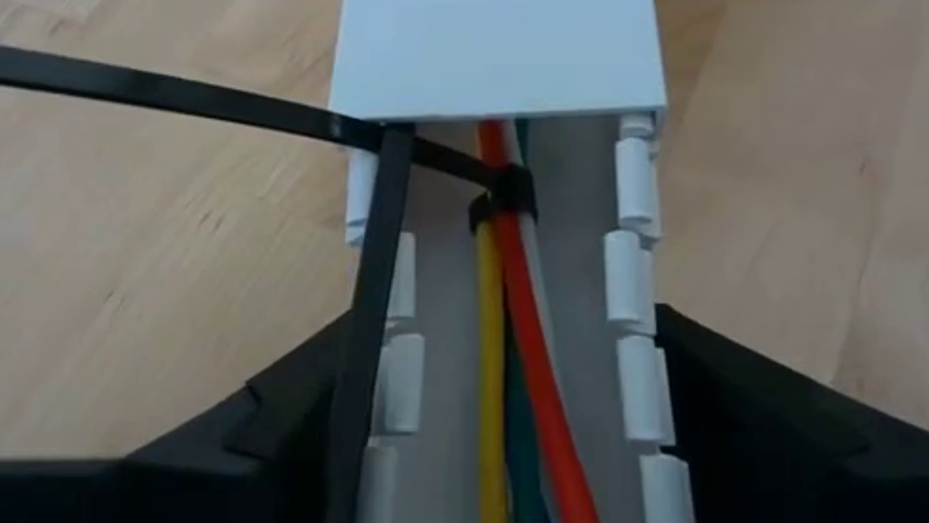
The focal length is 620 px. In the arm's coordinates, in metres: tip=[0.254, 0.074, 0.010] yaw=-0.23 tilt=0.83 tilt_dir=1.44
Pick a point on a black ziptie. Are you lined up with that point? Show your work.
Black ziptie: at (371, 340)
Going straight down, the gripper lands at: (517, 338)
Error right in the image ≈ -0.017 m
Error up in the image ≈ -0.011 m
Image right, in the arm's axes = (cos(yaw), sin(yaw)) = (cos(-0.23), sin(-0.23)) = (0.974, -0.228)
Image up, in the arm's axes = (-sin(yaw), cos(yaw)) = (0.228, 0.974)
Move = error right × image right + error up × image up = -0.017 × (0.974, -0.228) + (-0.011) × (0.228, 0.974) = (-0.019, -0.007) m
New position = tip + move = (0.254, 0.074) + (-0.019, -0.007) = (0.235, 0.067) m
Length of the move = √((-0.019)² + (-0.007)²) = 0.02025 m
Lined up (within 0.02 m)? 0.02025 ≥ 0.02, so no
